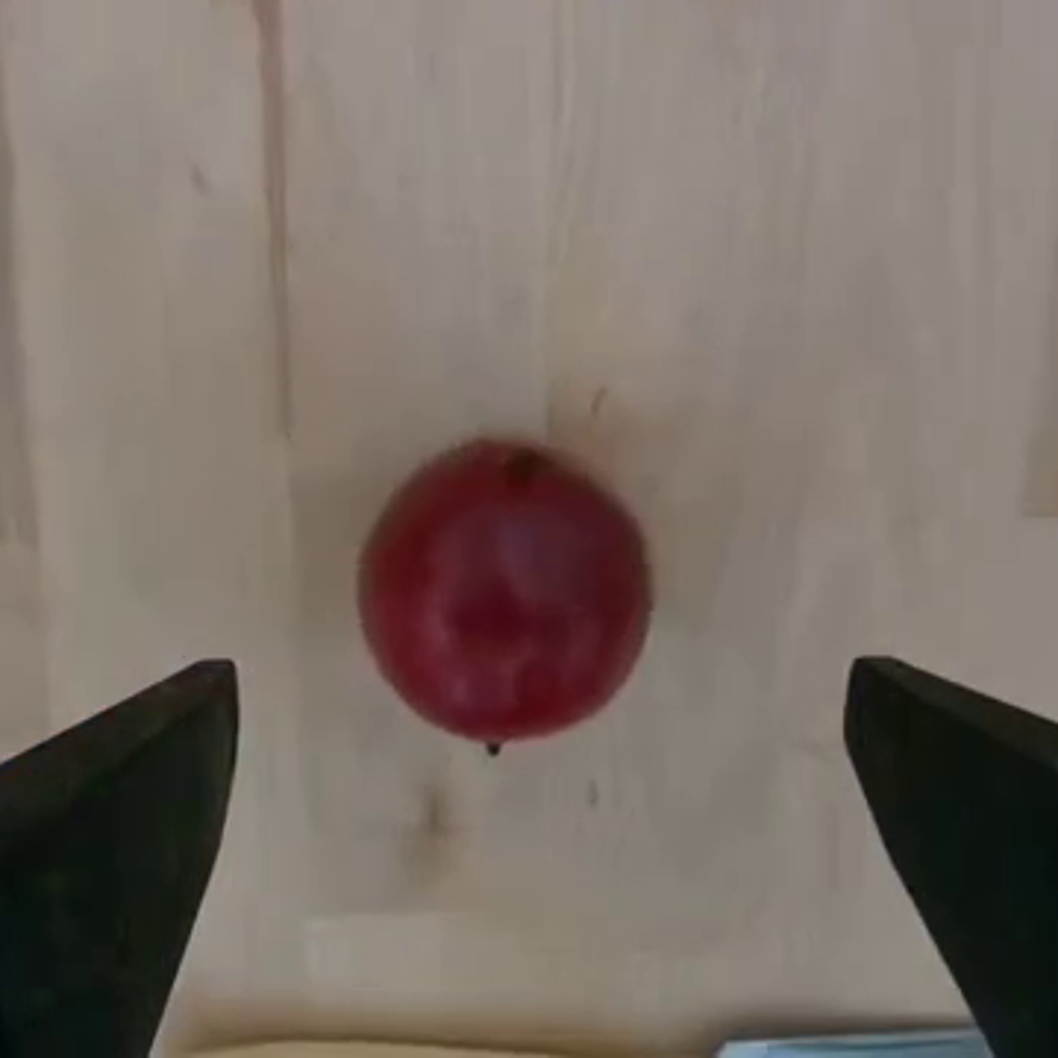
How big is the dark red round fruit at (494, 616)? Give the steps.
Real size ≈ 4.7 cm
Edges: (439, 727), (570, 464)
Size in the image = √((570 - 439)² + (727 - 464)²) = 294 px
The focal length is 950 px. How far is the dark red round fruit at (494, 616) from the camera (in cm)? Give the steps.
Distance from the camera = focal length · real size / size in the image = 950 · 4.7 / 294 = 15.2 cm
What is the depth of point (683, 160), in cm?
16.9
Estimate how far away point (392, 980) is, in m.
0.196
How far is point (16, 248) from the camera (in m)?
0.166
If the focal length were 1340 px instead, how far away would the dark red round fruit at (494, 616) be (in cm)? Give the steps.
Distance from the camera = focal length · real size / size in the image = 1340 · 4.7 / 294 = 21.4 cm
